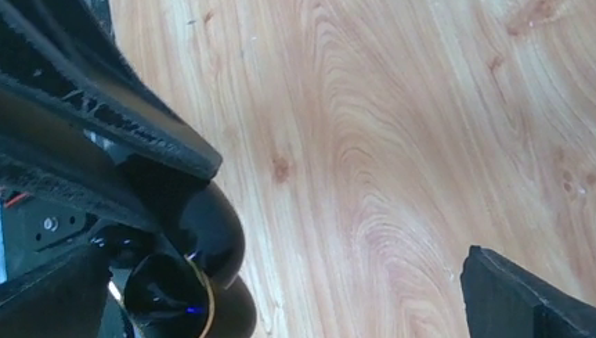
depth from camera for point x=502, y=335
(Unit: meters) ~0.114 m.
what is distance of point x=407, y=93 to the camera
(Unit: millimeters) ~343 mm.
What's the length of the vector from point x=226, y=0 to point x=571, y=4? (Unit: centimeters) ~22.7 cm.
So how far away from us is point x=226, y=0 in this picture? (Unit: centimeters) ~42.4 cm.
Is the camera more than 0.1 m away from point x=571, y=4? Yes.
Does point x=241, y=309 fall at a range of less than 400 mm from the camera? Yes.
